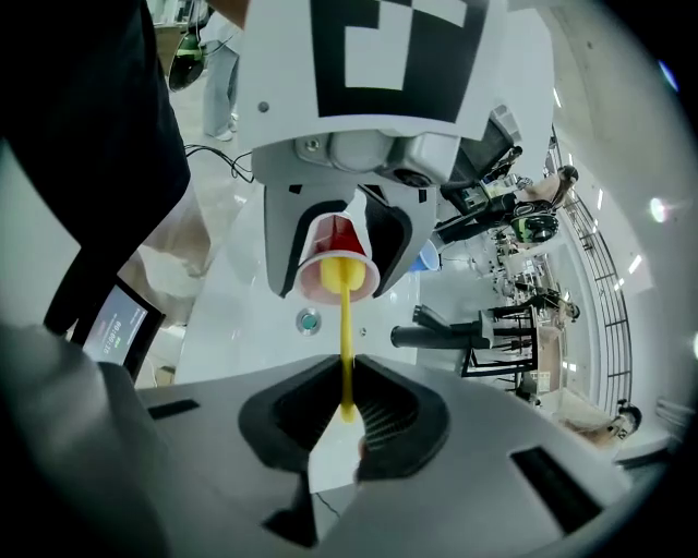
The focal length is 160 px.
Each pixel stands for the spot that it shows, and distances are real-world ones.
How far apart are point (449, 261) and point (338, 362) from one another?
2.087 m

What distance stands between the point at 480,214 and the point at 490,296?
197.3 centimetres

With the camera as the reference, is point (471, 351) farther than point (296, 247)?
Yes

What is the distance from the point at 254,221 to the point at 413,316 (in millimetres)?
279

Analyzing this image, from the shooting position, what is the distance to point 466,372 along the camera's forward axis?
128.6 centimetres

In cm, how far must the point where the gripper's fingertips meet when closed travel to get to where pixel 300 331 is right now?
15.2

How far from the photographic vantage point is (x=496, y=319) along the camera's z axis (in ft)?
7.926

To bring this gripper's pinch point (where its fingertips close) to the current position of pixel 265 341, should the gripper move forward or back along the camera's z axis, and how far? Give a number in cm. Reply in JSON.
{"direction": "forward", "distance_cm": 10.2}

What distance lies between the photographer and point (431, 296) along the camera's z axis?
1383mm

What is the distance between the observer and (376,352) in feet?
0.950

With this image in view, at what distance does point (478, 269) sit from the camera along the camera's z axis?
2.273 metres

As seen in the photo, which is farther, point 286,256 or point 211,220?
point 211,220

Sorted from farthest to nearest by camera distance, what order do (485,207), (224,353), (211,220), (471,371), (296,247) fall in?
(471,371) > (485,207) > (211,220) > (224,353) > (296,247)

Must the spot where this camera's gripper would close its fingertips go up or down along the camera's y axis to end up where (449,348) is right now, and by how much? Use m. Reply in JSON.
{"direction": "down", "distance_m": 0.060}

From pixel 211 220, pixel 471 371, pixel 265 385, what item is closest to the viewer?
pixel 265 385

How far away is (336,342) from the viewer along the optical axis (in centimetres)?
26.5

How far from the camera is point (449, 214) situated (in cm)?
201.9

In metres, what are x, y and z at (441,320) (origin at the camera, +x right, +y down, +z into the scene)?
(0.129, 0.064, 0.209)

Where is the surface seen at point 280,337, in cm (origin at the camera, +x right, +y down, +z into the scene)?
(-10.0, 9.1, 22.2)

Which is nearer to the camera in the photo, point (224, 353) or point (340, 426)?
point (224, 353)

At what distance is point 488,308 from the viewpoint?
216.6cm

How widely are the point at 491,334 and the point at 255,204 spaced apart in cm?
40.3

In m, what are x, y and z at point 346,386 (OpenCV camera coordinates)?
(-0.002, 0.062, 0.082)

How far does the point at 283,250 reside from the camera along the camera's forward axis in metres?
0.107

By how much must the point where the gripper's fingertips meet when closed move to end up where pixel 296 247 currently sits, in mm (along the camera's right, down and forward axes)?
(-29, -72, 2)

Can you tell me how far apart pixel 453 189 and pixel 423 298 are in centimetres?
88.6

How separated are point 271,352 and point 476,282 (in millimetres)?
2728
